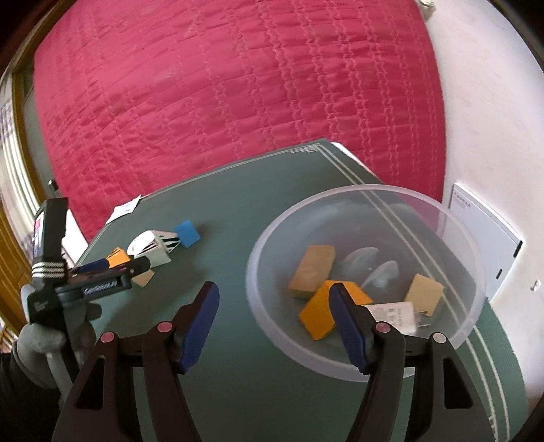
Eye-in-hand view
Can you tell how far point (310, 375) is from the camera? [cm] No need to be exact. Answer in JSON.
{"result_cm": 13}
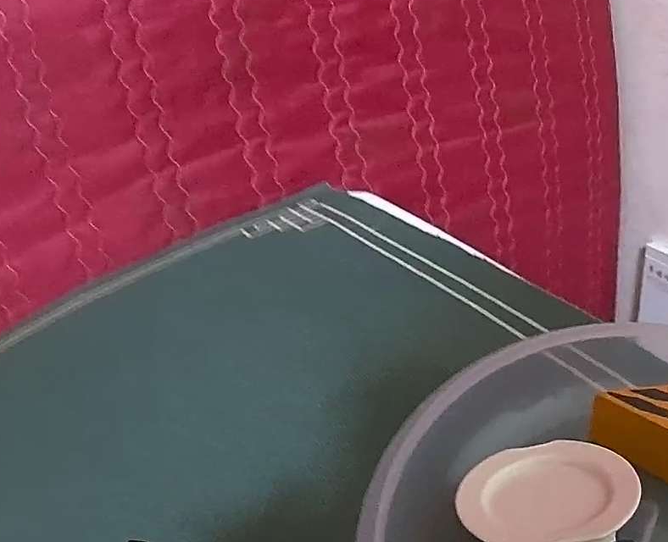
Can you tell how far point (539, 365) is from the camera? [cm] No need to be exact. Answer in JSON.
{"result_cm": 21}
